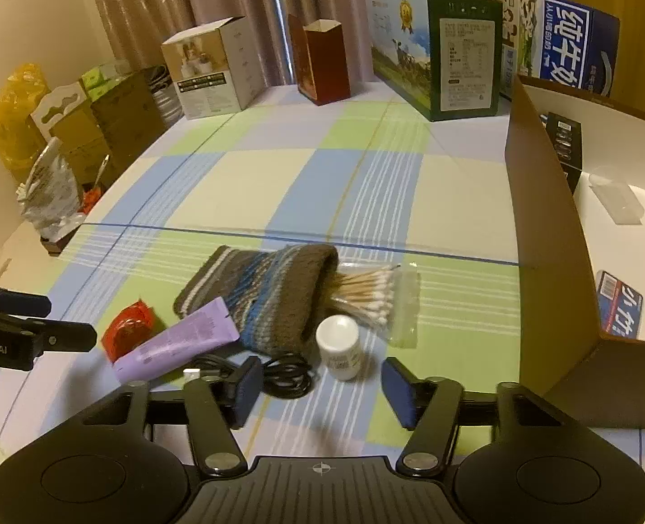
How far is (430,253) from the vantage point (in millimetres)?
295

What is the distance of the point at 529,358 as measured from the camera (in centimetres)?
19.4

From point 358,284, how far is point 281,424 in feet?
0.396

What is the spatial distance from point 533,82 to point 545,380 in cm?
32.9

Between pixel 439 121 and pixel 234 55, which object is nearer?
pixel 439 121

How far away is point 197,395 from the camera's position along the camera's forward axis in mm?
82

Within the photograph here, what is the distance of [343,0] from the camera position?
1064 mm

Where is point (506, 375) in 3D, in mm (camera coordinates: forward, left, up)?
(209, -134, -80)

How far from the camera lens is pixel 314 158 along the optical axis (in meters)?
0.431

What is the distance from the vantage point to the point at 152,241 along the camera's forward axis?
377 mm

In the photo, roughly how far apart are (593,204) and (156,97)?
152.7 centimetres

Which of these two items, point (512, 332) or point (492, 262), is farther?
point (492, 262)

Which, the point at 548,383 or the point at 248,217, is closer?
the point at 548,383

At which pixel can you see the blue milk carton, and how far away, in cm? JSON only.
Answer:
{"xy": [566, 48], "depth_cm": 31.9}

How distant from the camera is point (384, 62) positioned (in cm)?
55.4

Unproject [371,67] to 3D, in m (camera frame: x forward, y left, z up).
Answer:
(1.255, -0.205, 0.829)

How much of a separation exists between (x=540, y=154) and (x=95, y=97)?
155.4cm

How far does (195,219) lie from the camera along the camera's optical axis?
388mm
